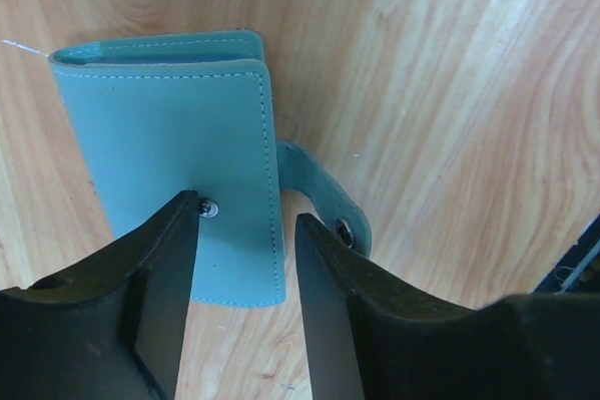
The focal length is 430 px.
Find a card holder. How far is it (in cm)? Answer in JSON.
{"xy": [173, 129], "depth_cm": 13.6}
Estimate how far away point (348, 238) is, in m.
0.135
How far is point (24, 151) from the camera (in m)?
0.193
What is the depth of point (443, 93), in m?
0.134
